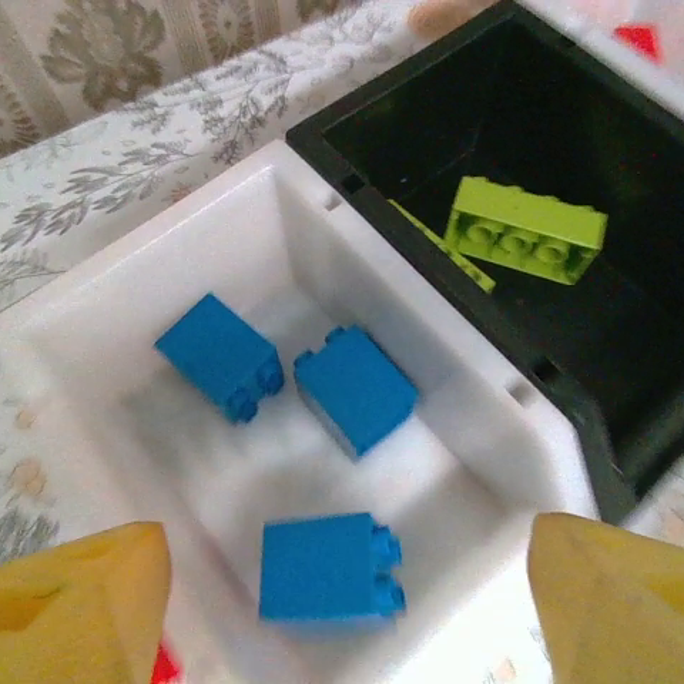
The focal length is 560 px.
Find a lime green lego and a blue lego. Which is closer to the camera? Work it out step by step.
Lime green lego: pixel (540, 235), depth ≈ 24.6 cm
Blue lego: pixel (224, 356), depth ≈ 21.6 cm
Depths: 21.6 < 24.6
Answer: blue lego
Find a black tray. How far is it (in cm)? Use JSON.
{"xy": [641, 349], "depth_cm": 24.8}
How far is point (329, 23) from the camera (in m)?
0.339
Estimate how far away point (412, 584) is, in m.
0.215
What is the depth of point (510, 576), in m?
0.175
